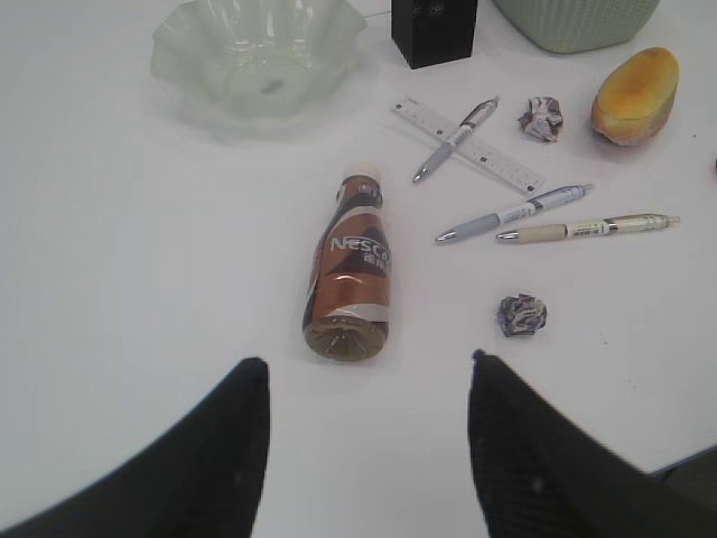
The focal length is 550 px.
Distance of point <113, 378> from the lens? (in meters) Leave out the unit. 0.390
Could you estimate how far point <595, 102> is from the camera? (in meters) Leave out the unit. 0.496
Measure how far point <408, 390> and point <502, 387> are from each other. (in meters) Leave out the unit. 0.282
